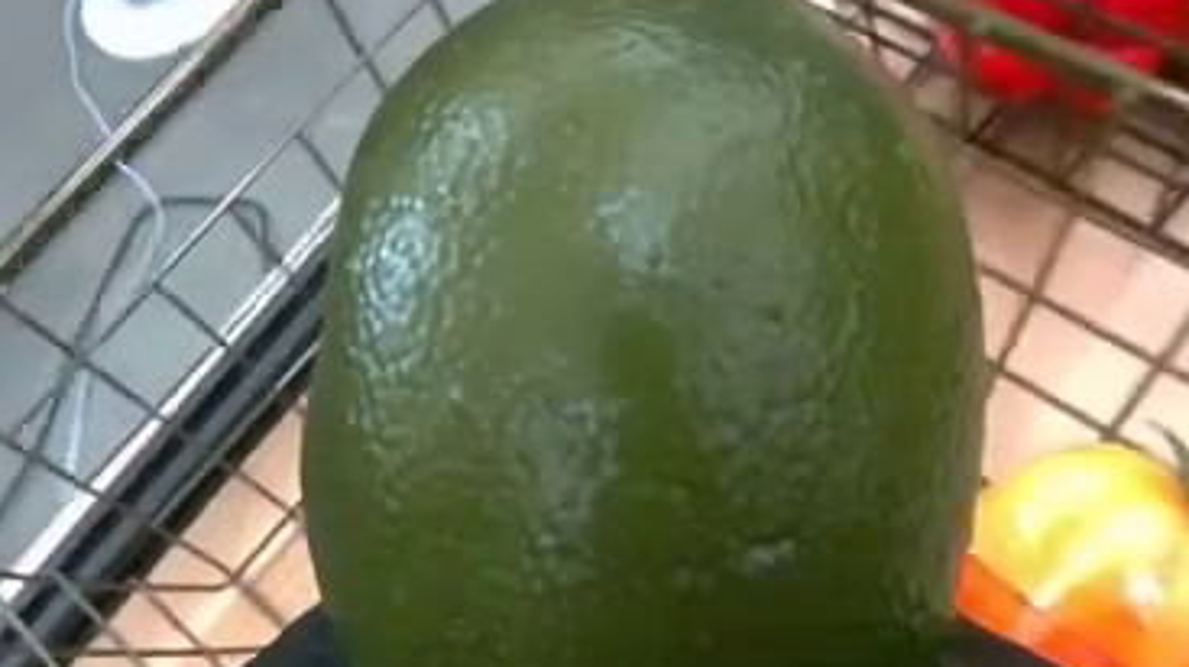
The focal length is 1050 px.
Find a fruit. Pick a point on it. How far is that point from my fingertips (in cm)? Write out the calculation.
Where the fingertips would meet: pixel (621, 604), depth ≈ 11.0 cm
Fruit: pixel (649, 409), depth ≈ 6.7 cm
Ahead = object depth - fingertip depth = 6.7 - 11.0 = -4.3 cm
Right of the fingertips ≈ -0.2 cm
Down from the fingertips ≈ -2.0 cm
Total distance = √(ahead² + right² + down²) = √((-4.3)² + (-0.2)² + (-2.0)²) = 4.7 cm
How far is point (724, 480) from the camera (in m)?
0.068
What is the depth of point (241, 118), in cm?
111.4
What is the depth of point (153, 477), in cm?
31.7
